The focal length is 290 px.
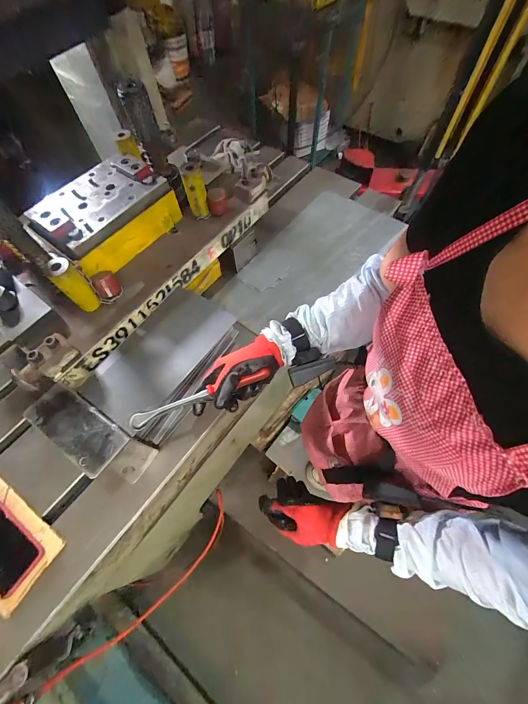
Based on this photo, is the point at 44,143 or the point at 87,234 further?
the point at 44,143

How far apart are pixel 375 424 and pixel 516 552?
0.166m

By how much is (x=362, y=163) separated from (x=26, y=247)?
123.9cm

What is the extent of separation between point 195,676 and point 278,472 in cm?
83.9

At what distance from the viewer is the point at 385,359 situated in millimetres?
286

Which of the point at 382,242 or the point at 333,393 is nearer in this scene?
the point at 333,393

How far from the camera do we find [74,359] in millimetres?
482

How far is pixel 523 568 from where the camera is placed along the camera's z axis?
0.885 feet

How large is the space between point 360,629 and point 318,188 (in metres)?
1.647

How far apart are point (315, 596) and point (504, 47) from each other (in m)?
1.752

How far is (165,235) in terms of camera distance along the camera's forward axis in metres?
0.610

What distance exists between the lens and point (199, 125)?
110.0 cm

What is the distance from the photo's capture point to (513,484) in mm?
198

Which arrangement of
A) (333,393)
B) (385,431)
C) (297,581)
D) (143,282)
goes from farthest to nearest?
(297,581) > (333,393) > (143,282) > (385,431)

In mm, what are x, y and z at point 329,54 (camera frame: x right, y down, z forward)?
(467, -2124, 2058)

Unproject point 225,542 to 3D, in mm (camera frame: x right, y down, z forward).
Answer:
(-219, 1081, 1635)

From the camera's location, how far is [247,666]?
3.924ft

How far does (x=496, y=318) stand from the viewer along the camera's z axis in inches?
7.95

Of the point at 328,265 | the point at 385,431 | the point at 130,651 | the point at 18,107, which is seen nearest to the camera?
the point at 385,431

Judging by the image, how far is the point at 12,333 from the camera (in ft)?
1.635

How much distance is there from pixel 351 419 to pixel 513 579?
24.0 cm

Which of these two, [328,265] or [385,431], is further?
[328,265]

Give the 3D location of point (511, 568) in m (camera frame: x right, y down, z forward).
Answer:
(0.242, 0.212, 0.283)
